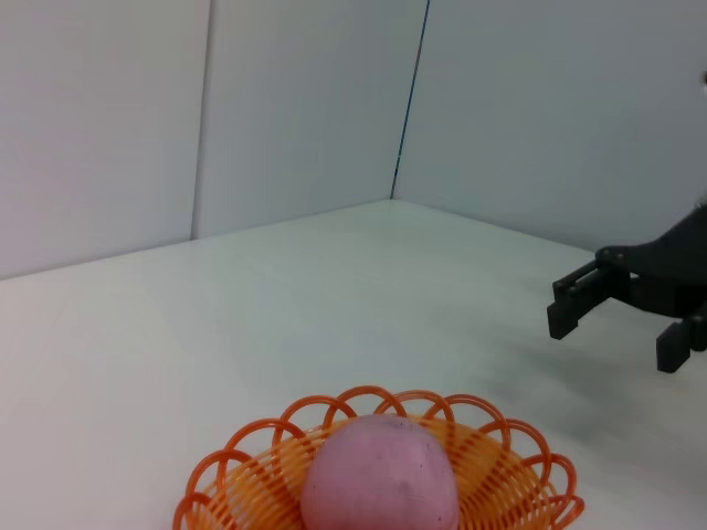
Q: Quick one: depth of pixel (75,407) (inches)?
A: About 13.6 in from the camera.
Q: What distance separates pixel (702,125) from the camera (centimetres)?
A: Looks like 73.6 cm.
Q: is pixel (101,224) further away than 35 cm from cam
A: Yep
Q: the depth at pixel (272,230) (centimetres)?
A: Depth: 69.4 cm.
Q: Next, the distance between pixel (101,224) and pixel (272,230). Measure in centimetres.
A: Looks like 20.2 cm.
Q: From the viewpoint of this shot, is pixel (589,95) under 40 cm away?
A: Nope
